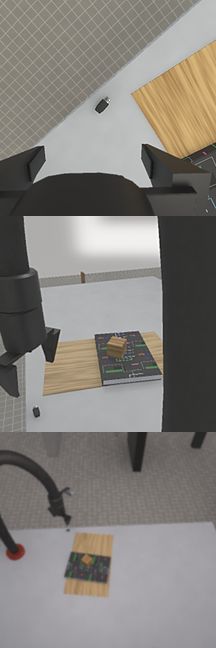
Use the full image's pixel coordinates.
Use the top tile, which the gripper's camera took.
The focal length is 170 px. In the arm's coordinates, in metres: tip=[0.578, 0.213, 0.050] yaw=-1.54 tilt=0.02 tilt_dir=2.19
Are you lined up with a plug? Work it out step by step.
Plug: pixel (102, 105)
Going straight down, the gripper lands at: (98, 118)
Error right in the image ~ 0.007 m
Error up in the image ~ 0.021 m
Image right, in the arm's axes = (cos(yaw), sin(yaw)) = (cos(-1.54), sin(-1.54)) = (0.031, -1.000)
Image up, in the arm's axes = (-sin(yaw), cos(yaw)) = (1.000, 0.031)
Move = error right * image right + error up * image up = 0.007 * (0.031, -1.000) + 0.021 * (1.000, 0.031) = (0.021, -0.006) m
New position = tip + move = (0.578, 0.213) + (0.021, -0.006) = (0.599, 0.207) m
Distance to move = sqrt(0.021**2 + (-0.006)**2) = 0.022 m
Lined up (within 0.02 m)? 0.022 >= 0.02, so no
